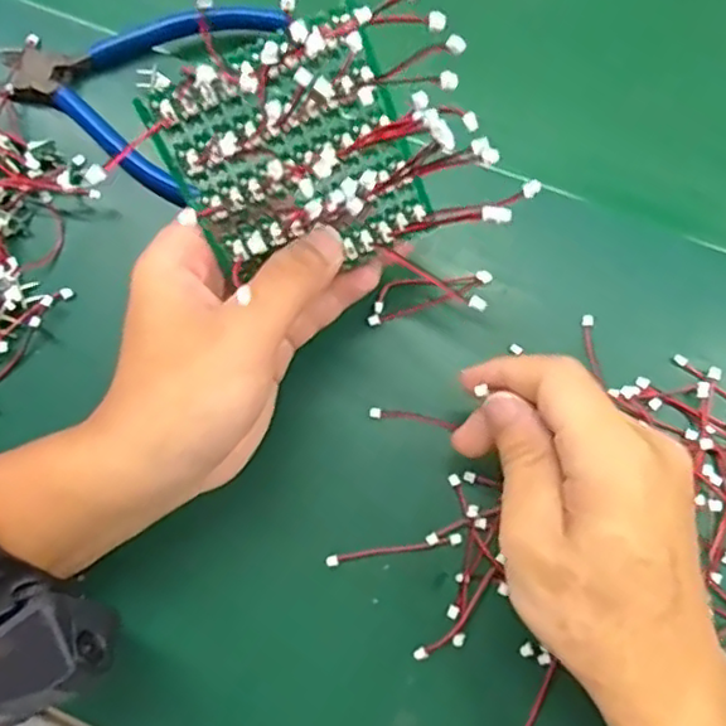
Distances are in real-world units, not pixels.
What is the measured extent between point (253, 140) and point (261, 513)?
155 millimetres

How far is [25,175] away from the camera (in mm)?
349

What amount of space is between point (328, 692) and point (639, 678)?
0.14 metres

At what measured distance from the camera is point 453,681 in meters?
0.31

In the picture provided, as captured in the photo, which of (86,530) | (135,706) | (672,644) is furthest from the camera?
(135,706)

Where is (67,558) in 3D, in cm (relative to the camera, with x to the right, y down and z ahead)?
(-11.1, 7.4, 28.1)

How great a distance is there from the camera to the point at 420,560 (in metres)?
0.32

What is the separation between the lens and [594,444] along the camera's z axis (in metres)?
0.24

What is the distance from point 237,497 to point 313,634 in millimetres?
66

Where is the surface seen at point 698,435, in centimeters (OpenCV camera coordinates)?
(14.2, 3.1, 31.5)

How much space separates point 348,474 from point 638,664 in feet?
0.46

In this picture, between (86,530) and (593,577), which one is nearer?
(593,577)

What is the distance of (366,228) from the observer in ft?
0.94

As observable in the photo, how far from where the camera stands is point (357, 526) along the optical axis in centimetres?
32.3

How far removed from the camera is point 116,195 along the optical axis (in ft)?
1.19

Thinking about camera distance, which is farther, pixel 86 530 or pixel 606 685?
pixel 86 530

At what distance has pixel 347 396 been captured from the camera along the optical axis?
0.33m

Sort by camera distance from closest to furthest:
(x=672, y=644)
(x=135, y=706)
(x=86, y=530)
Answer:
(x=672, y=644)
(x=86, y=530)
(x=135, y=706)

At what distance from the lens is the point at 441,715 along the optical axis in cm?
30.8

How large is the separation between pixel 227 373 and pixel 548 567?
0.12 m

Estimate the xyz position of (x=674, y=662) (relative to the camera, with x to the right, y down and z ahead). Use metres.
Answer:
(0.095, 0.092, 0.228)

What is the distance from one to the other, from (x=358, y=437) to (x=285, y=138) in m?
0.13
